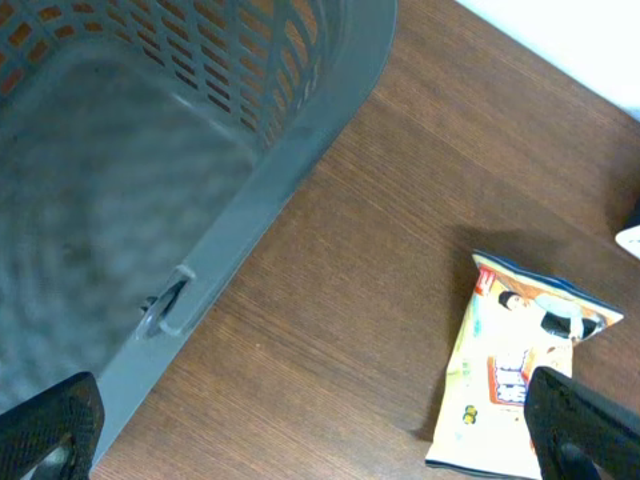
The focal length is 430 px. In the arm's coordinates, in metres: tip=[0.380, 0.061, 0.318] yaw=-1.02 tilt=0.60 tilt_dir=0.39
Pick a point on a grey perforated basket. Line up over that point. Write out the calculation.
Grey perforated basket: pixel (116, 126)
Where the gripper would land: (279, 320)
Offset right in the picture ≈ -0.153 m
Offset up in the picture ≈ 0.175 m
Picture right, in the arm's axes = (cos(yaw), sin(yaw)) = (cos(-1.02), sin(-1.02)) = (0.523, -0.852)
Picture up, in the arm's axes = (-sin(yaw), cos(yaw)) = (0.852, 0.523)
Move = offset right × picture right + offset up × picture up = -0.153 × (0.523, -0.852) + 0.175 × (0.852, 0.523) = (0.069, 0.222) m
Target = tip + move = (0.380, 0.061) + (0.069, 0.222) = (0.449, 0.283) m
Distance to move = √(0.069² + 0.222²) = 0.232 m
Lined up already (within 0.02 m)? 0.232 ≥ 0.02, so no
